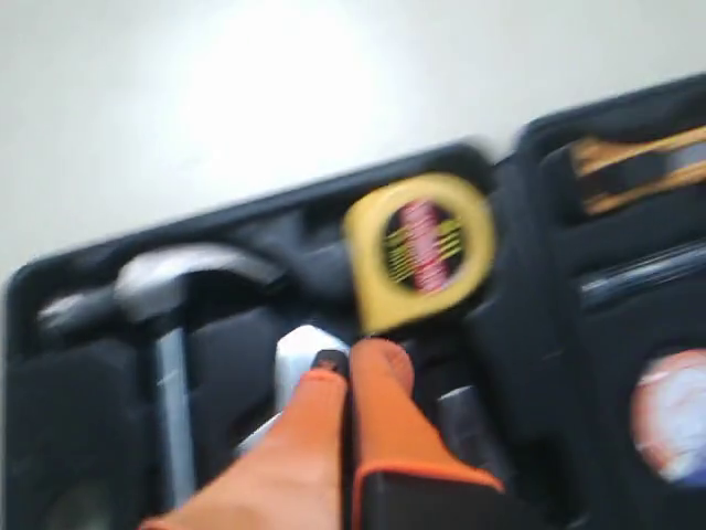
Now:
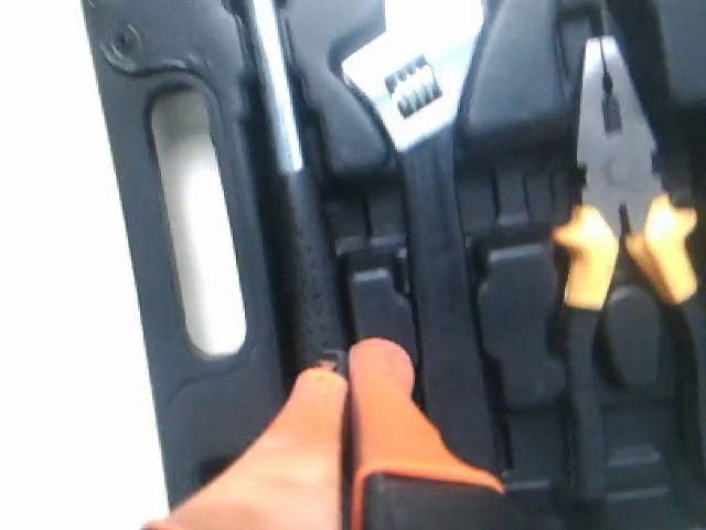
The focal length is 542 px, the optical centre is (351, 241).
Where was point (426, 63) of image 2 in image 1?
hidden
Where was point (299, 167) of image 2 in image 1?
hidden
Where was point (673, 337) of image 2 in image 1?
out of view
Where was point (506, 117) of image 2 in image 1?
hidden
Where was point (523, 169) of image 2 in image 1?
hidden
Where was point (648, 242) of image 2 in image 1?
out of view
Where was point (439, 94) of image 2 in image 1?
hidden
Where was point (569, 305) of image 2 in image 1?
out of view
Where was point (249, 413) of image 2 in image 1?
out of view
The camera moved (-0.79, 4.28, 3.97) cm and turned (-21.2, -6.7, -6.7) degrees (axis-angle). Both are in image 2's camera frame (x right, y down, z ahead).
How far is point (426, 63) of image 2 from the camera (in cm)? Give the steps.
Match in image 1: hidden, so can't triangulate
Depth ≈ 18.3 cm
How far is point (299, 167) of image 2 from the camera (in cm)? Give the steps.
Match in image 1: hidden, so can't triangulate
Depth ≈ 19.2 cm
